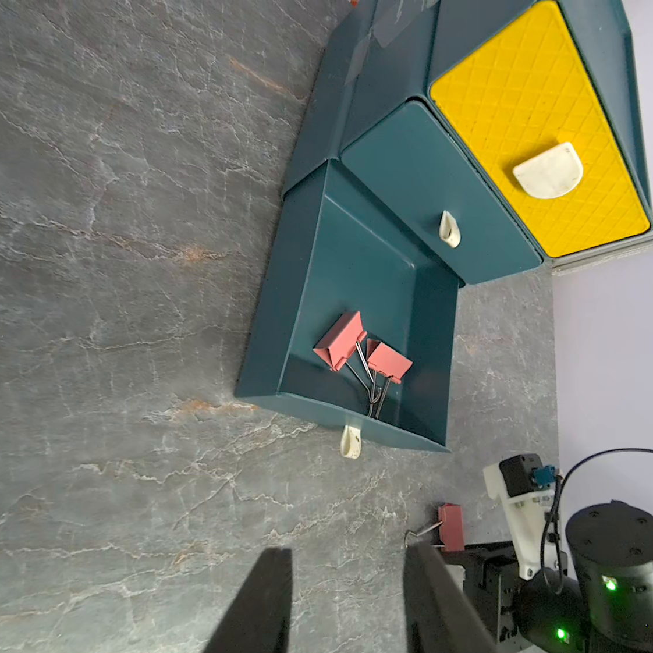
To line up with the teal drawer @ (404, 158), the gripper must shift right.
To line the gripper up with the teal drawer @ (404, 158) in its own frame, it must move 0.07 m up.
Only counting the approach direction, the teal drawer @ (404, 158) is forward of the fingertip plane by 0.23 m.
